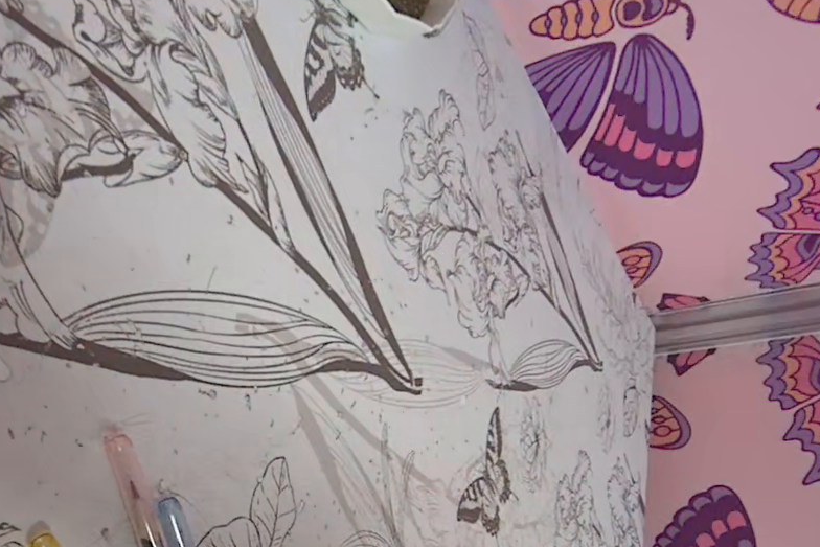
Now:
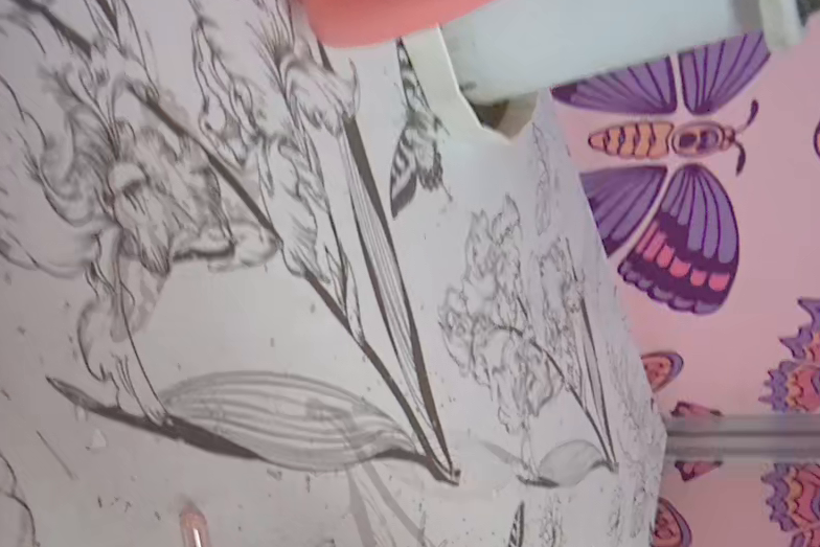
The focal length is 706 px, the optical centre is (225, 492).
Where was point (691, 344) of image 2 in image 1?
[667, 231]
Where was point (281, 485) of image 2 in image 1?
[218, 404]
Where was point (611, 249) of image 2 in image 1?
[570, 141]
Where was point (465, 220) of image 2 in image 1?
[397, 118]
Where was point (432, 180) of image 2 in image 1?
[353, 78]
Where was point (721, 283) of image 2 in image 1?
[688, 160]
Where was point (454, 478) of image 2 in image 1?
[415, 387]
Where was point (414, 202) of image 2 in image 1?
[335, 103]
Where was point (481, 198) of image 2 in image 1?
[412, 94]
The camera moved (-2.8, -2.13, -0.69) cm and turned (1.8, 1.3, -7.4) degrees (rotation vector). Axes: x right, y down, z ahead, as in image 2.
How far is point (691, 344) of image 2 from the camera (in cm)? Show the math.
Same point in image 1: (667, 231)
Lens distortion: small, but non-square pixels can throw off triangulation
Depth by eye ≈ 69.8 cm
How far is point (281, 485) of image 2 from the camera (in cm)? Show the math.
Same point in image 1: (218, 404)
Lens distortion: small
Corrected for the turn = (218, 404) rotated by (-1.8, -1.3, 7.4) degrees = (212, 425)
Parallax in x = 212 − 281 = -69 px
Pixels from centre = 212 − 225 = -13 px
Depth = (focal length × move right − pixels from centre × move ahead) ÷ parallax = (706 × (-2.8) − (-13) × (-0.69)) ÷ (-69) = (-1976.8 − 8.97) ÷ (-69) = -1985.77 ÷ (-69) = 28.8 cm
